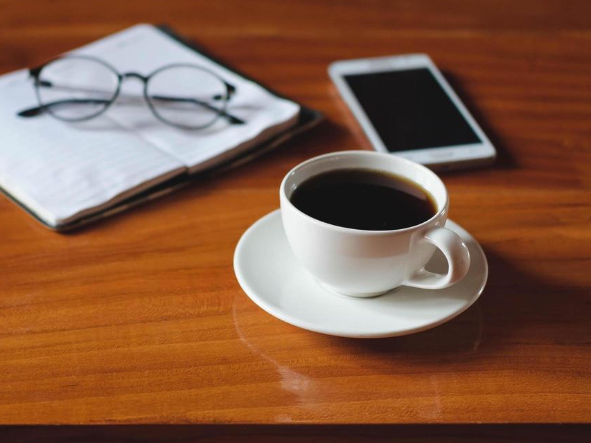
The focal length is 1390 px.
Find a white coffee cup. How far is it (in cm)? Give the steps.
Position in the image: (371, 248)
Endpoints: (280, 205), (470, 262)
Size in pixels = √((470 - 280)² + (262 - 205)²) = 198 px
Physical size ≈ 10.6 cm
Depth = focal length × physical size / size in pixels = 1390 × 10.6 / 198 = 74.4 cm
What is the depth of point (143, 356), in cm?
74.7
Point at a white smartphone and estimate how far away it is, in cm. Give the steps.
Position in the image: (410, 111)
Endpoints: (334, 62), (492, 162)
Size in pixels = √((492 - 334)² + (162 - 62)²) = 187 px
Physical size ≈ 12.7 cm
Depth = focal length × physical size / size in pixels = 1390 × 12.7 / 187 = 94.4 cm
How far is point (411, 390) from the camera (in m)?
0.725
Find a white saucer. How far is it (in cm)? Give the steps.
Position in the image: (338, 309)
Endpoints: (234, 270), (472, 303)
Size in pixels = √((472 - 234)² + (303 - 270)²) = 240 px
Physical size ≈ 13.2 cm
Depth = focal length × physical size / size in pixels = 1390 × 13.2 / 240 = 76.5 cm
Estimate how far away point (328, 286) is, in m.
0.765
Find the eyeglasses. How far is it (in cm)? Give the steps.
Position in the image: (104, 86)
Endpoints: (34, 82), (230, 97)
Size in pixels = √((230 - 34)² + (97 - 82)²) = 197 px
Physical size ≈ 13.7 cm
Depth = focal length × physical size / size in pixels = 1390 × 13.7 / 197 = 96.7 cm
